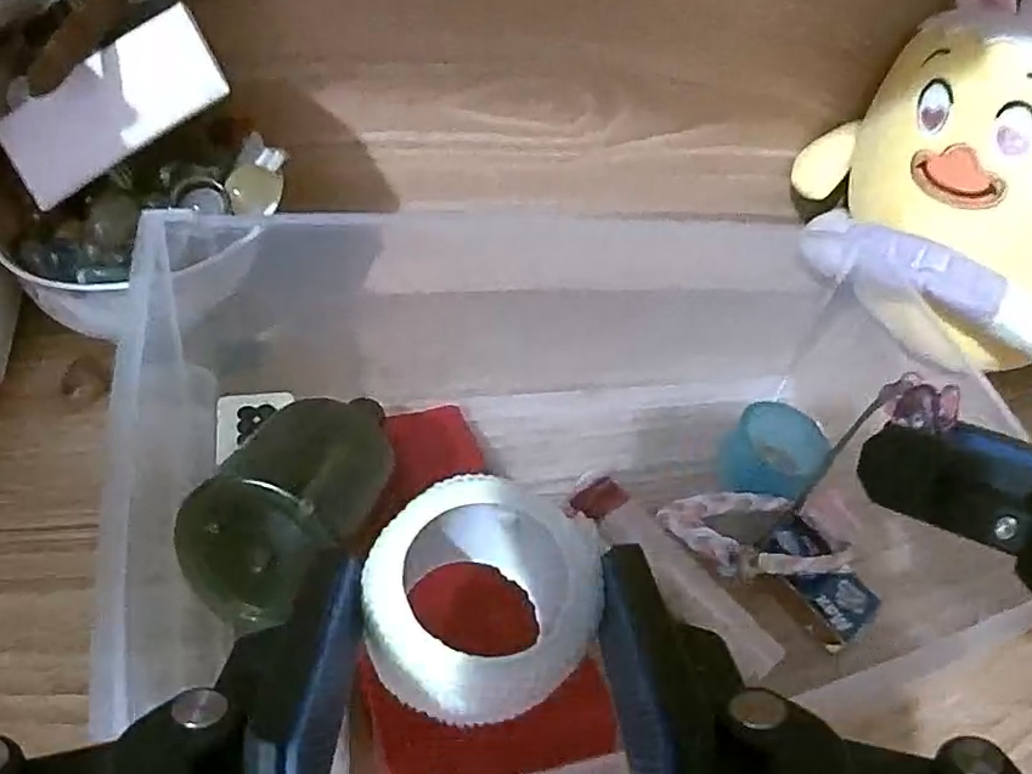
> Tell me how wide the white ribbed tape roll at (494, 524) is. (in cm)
3.8 centimetres
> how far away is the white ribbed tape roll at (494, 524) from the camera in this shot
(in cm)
12.9 centimetres
